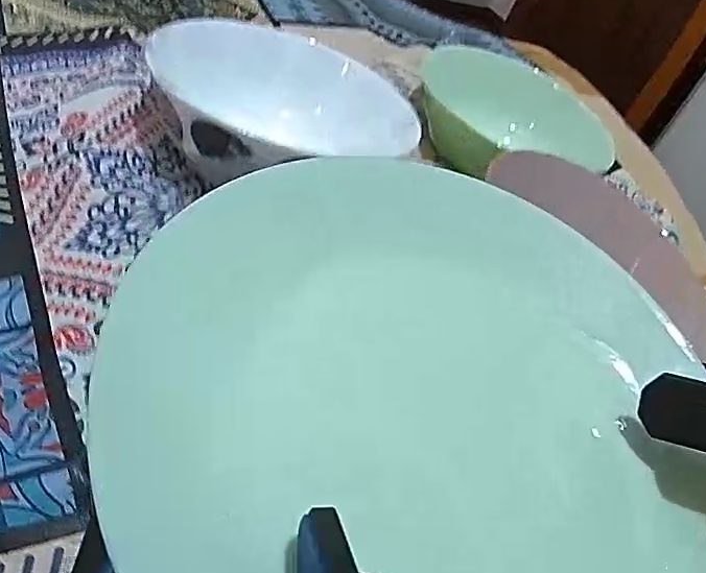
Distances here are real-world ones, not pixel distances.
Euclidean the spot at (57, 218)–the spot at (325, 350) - 0.176 meters.
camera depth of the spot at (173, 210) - 0.276 meters.
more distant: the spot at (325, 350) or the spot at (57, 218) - The spot at (57, 218).
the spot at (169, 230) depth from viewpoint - 0.140 meters.
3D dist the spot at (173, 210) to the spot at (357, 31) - 0.359 meters.
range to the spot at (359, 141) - 0.348 meters.
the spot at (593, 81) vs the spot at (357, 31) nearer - The spot at (357, 31).
